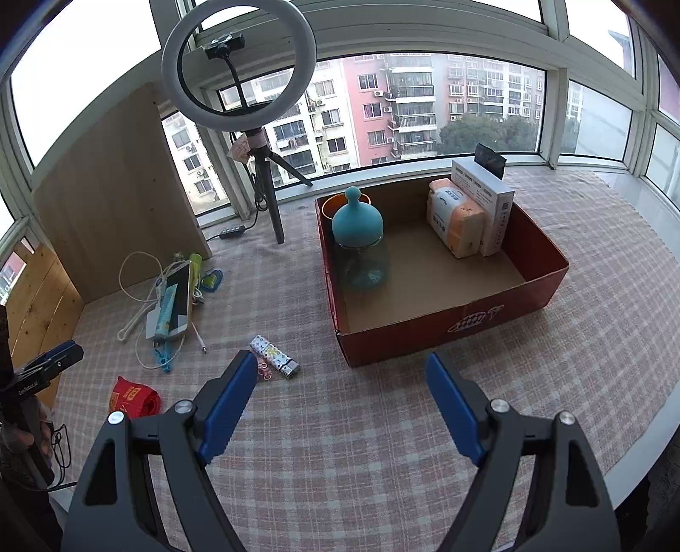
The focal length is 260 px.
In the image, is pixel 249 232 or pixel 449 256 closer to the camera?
pixel 449 256

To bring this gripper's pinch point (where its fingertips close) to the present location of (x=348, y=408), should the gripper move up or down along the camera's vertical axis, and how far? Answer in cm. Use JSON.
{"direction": "down", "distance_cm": 10.8}

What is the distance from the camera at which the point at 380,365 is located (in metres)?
0.303

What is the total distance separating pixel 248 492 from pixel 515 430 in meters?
0.302

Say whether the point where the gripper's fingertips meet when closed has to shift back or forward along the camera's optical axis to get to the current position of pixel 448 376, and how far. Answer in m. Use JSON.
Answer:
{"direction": "back", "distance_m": 0.038}

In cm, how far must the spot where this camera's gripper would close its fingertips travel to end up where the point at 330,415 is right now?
18.5

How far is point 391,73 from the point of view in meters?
0.424

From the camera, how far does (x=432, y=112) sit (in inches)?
19.59

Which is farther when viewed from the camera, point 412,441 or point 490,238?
point 490,238

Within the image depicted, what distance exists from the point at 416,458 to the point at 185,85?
0.618 m

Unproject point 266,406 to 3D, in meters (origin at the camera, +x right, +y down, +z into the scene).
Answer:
(-0.093, 0.154, 0.290)

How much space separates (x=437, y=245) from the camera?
413 mm

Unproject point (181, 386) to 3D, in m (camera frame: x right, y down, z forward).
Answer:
(-0.243, 0.158, 0.322)

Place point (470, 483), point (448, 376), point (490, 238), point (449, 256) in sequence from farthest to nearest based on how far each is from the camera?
point (449, 256)
point (490, 238)
point (470, 483)
point (448, 376)

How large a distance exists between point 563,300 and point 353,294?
338 mm

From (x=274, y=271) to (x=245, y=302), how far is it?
0.076 metres

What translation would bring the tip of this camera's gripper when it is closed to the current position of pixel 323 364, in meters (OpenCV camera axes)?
(-0.023, 0.066, 0.188)

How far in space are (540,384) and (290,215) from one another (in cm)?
55.2

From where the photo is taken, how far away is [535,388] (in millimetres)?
234

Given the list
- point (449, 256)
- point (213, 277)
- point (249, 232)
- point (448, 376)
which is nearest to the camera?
point (448, 376)

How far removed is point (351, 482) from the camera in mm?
216

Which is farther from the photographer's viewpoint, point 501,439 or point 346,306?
point 346,306

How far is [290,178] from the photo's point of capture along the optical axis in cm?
59.6

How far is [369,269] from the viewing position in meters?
0.354

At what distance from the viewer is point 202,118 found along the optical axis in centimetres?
32.9

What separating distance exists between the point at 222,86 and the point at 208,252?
35.8 cm

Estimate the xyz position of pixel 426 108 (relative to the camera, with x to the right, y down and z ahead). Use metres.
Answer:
(0.200, -0.408, 0.491)
